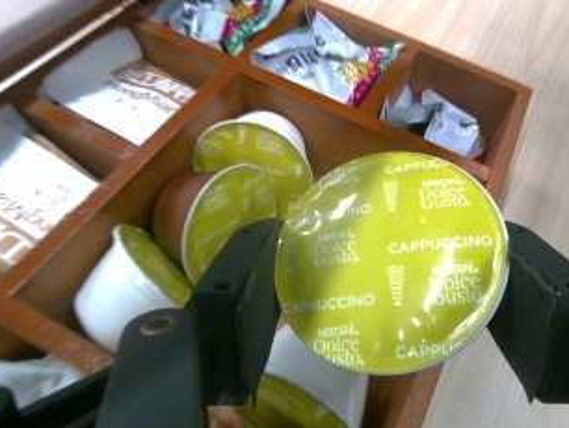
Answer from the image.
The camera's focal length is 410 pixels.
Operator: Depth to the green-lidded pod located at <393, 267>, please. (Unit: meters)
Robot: 0.079 m.
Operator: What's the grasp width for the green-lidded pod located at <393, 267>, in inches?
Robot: About 1.9 in across.
